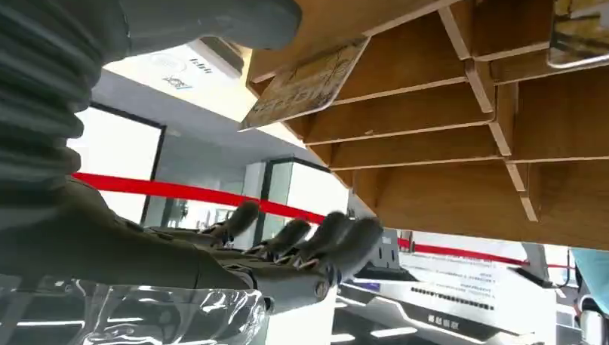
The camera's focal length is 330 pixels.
| depth to the surface at (542, 180) (m) | 0.175 |
| the surface at (430, 30)/the surface at (340, 75) farther from lens | surface at (430, 30) |
| the surface at (513, 217)-the surface at (277, 168) closer to camera | surface at (513, 217) |
| the surface at (546, 107) vs the surface at (484, 183) nearer camera | surface at (546, 107) |
| 3D distance between the surface at (277, 168) and the surface at (542, 180) (m) | 3.564 |
| straight-line distance the surface at (340, 75) to the surface at (484, 183) (m) | 0.131 |
